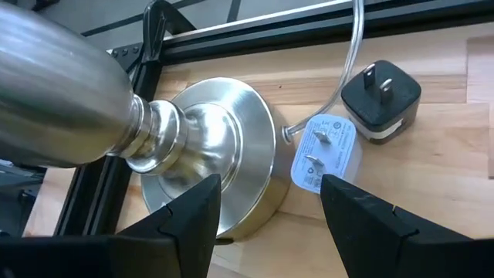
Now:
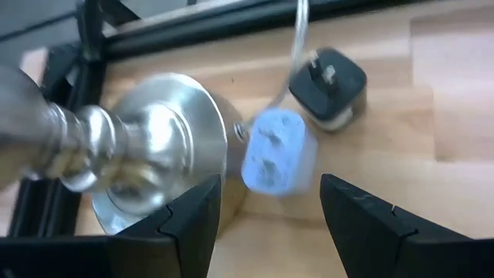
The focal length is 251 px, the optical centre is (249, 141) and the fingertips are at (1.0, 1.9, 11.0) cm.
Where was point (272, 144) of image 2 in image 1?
[322, 146]
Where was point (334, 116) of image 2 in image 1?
[384, 126]
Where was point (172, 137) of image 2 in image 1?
[225, 133]
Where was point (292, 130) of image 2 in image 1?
[342, 134]
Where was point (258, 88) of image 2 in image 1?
[306, 95]
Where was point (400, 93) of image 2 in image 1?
[452, 109]
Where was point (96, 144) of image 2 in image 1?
[163, 133]
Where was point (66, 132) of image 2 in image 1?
[143, 120]
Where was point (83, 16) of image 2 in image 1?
[149, 23]
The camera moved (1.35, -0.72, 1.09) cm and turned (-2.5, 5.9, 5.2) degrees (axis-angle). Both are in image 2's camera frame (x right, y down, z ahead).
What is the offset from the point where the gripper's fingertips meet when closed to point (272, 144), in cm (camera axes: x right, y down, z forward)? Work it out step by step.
In image 1: (322, 146)
Lens distortion: small
Corrected for the turn = (322, 146) rotated by (2.5, -5.9, -5.2) degrees = (294, 130)
Shift in x = 294 - 272 = 22 px
Pixels from centre = 294 - 249 = 45 px
Depth = (focal length * move right - pixels from centre * move ahead) / shift = (251 * 1.35 - 45 * 1.09) / 22 = (338.85 - 49.05) / 22 = 289.8 / 22 = 13.2 cm
Right of the camera = (x - centre x) * depth / focal length = (272 - 249) * 13.2 / 251 = 1.2 cm
Down from the camera = (y - centre y) * depth / focal length = (144 - 141) * 13.2 / 251 = 0.2 cm
Offset = (right, down, depth) - fingertips = (1.2, 0.2, 13.2) - (1.0, 1.9, 11.0) = (0.2, -1.7, 2.2) cm
Between the fingers? no
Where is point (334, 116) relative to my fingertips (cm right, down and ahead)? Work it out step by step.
In image 1: (384, 126)
Lens distortion: small
Corrected for the turn = (384, 126) rotated by (2.5, -5.9, -5.2) degrees = (351, 105)
Shift in x = 351 - 334 = 17 px
Pixels from centre = 351 - 249 = 102 px
Depth = (focal length * move right - pixels from centre * move ahead) / shift = (251 * 1.35 - 102 * 1.09) / 17 = (338.85 - 111.18) / 17 = 227.67 / 17 = 13.4 cm
Right of the camera = (x - centre x) * depth / focal length = (334 - 249) * 13.4 / 251 = 4.5 cm
Down from the camera = (y - centre y) * depth / focal length = (116 - 141) * 13.4 / 251 = -1.3 cm
Offset = (right, down, depth) - fingertips = (4.5, -1.3, 13.4) - (1.0, 1.9, 11.0) = (3.5, -3.2, 2.4) cm
Between the fingers? no
